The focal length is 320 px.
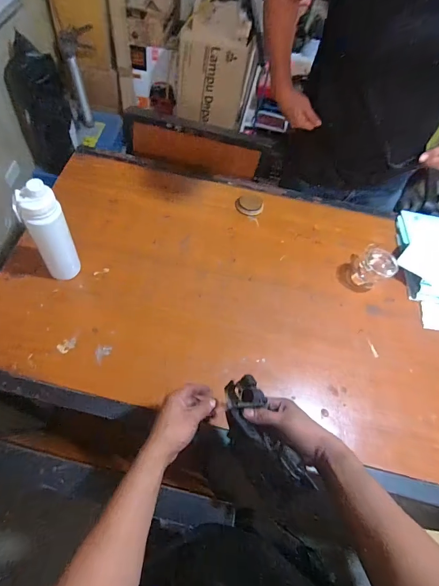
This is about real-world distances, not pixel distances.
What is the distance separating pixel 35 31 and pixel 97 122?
0.544 metres

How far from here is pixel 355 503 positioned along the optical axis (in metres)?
0.420

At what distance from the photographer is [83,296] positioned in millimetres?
770

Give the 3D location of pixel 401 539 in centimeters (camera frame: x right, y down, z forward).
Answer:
(20.2, 27.8, 38.6)

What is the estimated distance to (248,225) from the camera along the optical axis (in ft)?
3.170

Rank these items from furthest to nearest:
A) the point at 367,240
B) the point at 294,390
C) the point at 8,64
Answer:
1. the point at 8,64
2. the point at 367,240
3. the point at 294,390

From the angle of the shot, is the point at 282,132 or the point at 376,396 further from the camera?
the point at 282,132

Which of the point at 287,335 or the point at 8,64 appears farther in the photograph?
the point at 8,64

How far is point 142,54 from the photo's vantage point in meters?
1.927

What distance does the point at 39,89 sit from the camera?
155.9cm

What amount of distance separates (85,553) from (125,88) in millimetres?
2355

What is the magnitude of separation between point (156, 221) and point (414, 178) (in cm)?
108.8

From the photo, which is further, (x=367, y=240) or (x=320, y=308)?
(x=367, y=240)

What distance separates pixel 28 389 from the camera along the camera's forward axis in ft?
2.106

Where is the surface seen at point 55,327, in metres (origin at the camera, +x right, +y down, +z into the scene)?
(-0.394, 0.083, 0.719)

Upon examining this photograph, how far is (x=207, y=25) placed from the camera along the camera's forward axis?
1.706m

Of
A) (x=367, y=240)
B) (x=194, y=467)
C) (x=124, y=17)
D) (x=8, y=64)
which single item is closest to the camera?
(x=194, y=467)

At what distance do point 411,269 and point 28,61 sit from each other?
1.877m

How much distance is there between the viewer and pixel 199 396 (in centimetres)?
56.5

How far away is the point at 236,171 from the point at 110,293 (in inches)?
25.72

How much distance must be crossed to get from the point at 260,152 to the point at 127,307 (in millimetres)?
705

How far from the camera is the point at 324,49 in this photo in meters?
0.902

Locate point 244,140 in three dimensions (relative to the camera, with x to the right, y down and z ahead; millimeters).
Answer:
(76, -510, 1099)
